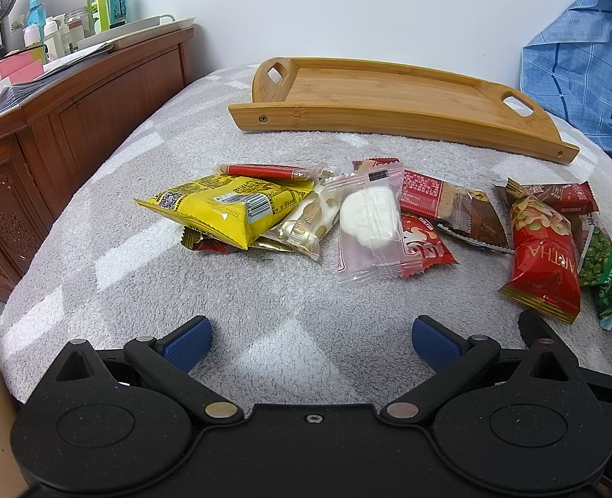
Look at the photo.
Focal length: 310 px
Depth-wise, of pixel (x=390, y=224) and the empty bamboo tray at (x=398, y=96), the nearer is pixel (x=390, y=224).
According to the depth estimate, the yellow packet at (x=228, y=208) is 155 mm from the camera.
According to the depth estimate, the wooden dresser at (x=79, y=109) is 275 mm from the camera.
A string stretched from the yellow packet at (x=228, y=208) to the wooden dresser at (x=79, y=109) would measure 306 mm.
